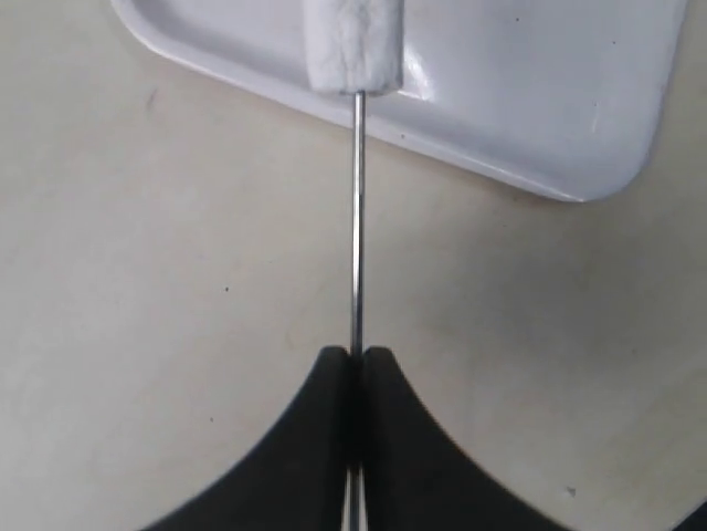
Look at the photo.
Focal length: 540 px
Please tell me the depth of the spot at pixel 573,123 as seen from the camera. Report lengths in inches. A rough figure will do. approx. 8 in
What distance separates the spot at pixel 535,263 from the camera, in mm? approx. 201 mm
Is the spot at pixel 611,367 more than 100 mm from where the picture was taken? yes
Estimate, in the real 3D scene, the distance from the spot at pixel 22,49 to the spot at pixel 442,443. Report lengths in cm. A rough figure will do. approx. 17 cm
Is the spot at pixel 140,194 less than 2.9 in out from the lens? no
